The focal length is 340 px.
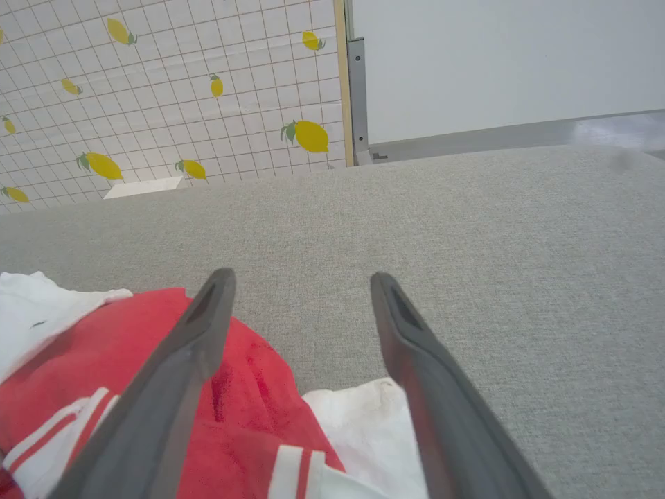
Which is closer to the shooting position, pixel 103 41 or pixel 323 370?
pixel 323 370

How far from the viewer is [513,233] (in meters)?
0.285

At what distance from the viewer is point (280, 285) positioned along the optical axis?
0.838 feet

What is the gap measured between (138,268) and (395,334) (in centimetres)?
27.2

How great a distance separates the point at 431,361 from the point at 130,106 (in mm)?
960

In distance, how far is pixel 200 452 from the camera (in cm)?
12.5

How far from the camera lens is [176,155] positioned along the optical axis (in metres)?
0.883

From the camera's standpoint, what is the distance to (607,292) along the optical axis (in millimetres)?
235

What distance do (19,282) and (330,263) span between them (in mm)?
236

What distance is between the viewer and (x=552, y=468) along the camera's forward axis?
162 millimetres

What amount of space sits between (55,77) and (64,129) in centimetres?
13.3

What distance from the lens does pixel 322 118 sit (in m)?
0.841

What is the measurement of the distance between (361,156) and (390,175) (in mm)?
677

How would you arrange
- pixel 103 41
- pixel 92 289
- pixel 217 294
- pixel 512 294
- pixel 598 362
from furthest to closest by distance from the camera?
pixel 103 41 → pixel 92 289 → pixel 512 294 → pixel 598 362 → pixel 217 294

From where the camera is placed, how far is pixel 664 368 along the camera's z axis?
0.195 m

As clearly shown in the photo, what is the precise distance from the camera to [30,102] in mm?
761

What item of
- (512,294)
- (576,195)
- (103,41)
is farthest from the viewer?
(103,41)

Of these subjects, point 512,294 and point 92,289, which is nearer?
point 512,294

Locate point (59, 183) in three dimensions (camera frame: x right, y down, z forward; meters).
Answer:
(-0.810, -0.198, 0.916)

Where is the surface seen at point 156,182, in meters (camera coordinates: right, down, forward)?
(-0.496, -0.190, 0.912)

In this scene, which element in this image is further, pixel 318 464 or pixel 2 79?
pixel 2 79

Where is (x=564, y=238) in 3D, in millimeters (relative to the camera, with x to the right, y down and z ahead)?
(173, -8, 277)

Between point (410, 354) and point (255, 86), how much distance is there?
0.834m
